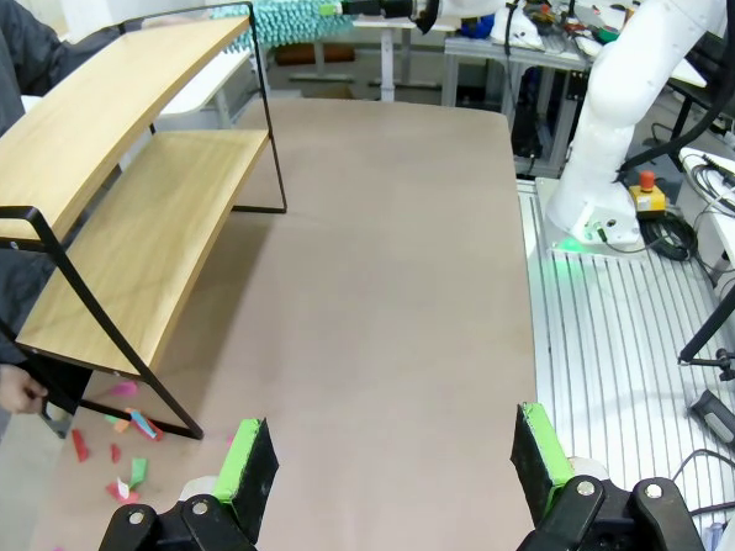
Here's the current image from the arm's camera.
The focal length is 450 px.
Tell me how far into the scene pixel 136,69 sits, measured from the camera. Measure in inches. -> 15.3 inches
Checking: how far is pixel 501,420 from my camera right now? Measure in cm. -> 49.9 centimetres
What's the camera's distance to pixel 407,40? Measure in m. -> 2.883 metres
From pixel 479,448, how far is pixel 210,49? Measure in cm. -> 52.6 centimetres
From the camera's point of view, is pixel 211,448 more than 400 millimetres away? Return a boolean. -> True
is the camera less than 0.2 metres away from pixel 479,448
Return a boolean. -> False
